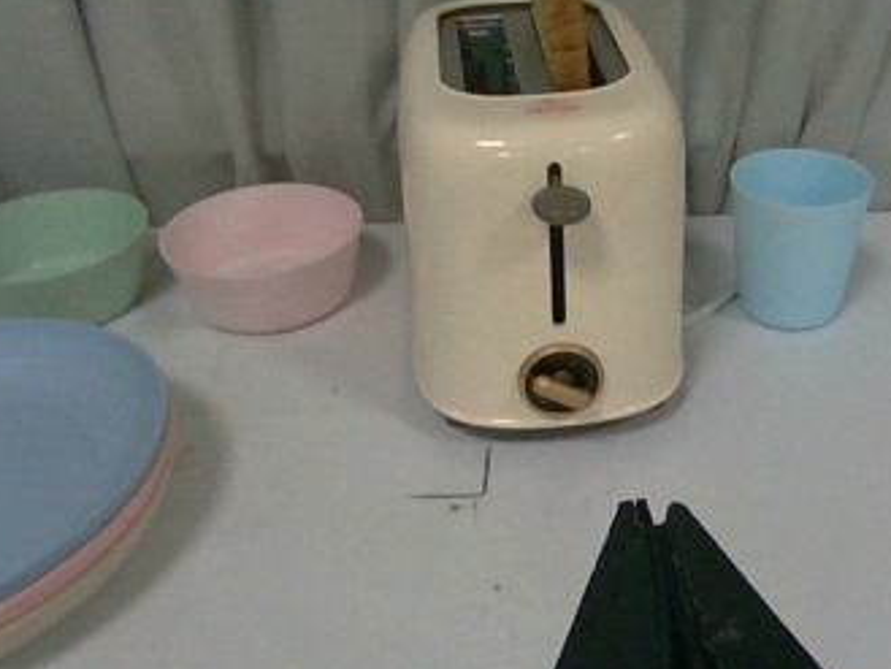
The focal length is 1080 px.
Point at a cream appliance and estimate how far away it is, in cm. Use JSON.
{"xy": [540, 188], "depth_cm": 44.8}
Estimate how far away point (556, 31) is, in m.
0.503
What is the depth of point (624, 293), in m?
0.476
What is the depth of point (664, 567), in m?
0.089
